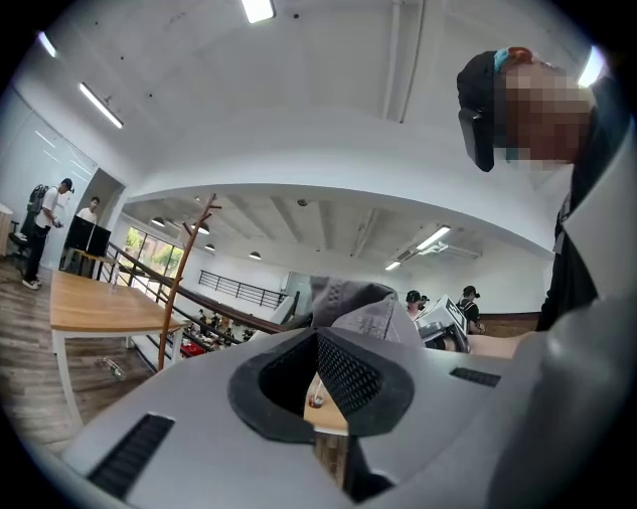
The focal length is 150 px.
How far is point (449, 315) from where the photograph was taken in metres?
0.247

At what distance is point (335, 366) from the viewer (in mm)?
83

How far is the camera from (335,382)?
0.265 ft

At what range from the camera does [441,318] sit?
0.260 meters

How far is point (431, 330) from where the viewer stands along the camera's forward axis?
25.3 cm

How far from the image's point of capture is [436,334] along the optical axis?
24.4 centimetres

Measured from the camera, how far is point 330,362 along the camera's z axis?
0.087m

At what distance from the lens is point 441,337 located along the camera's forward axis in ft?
0.790

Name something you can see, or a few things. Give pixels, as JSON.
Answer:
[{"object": "cap", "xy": [365, 308]}, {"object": "wooden coat rack", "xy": [182, 263]}]
